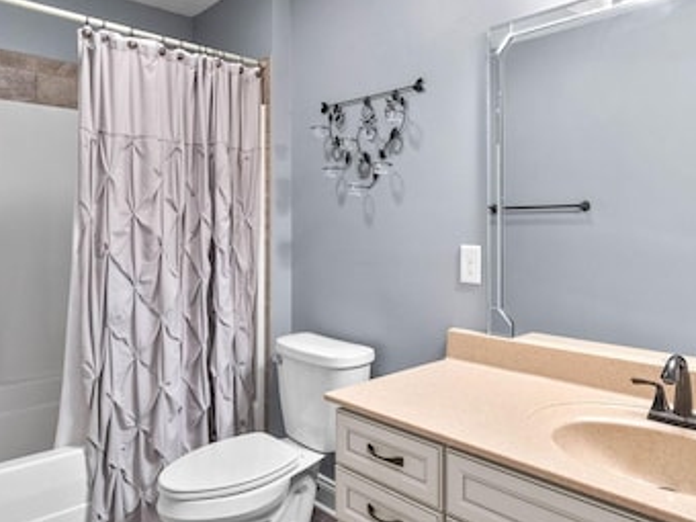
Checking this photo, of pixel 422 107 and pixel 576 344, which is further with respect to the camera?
pixel 422 107

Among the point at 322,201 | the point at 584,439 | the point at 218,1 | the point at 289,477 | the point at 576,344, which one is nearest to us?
the point at 584,439

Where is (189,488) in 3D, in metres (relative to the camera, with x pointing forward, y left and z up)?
(1.85, 0.48, -0.71)

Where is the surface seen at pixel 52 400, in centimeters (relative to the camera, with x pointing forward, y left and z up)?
(289, 140, -66)

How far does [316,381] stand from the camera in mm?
2248

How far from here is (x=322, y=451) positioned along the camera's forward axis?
7.42 feet

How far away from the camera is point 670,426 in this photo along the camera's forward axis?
3.70 ft

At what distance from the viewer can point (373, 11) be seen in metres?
2.19

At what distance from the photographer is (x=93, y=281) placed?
2143 millimetres

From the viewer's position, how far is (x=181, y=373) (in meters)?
2.36

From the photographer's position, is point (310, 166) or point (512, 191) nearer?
point (512, 191)

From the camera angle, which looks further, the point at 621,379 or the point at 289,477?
the point at 289,477

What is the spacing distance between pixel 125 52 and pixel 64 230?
3.77 ft

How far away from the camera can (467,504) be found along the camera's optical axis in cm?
114

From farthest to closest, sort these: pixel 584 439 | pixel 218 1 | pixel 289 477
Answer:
pixel 218 1
pixel 289 477
pixel 584 439

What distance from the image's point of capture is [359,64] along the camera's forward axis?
2.28 metres

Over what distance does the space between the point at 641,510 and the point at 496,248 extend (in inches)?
40.7

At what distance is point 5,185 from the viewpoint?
277cm

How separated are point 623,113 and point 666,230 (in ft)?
1.14

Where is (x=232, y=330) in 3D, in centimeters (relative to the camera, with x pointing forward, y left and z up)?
(249, 49, -30)

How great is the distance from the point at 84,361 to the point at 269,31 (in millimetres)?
1662

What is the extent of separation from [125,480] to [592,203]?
1982 millimetres

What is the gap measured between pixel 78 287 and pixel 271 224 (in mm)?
851
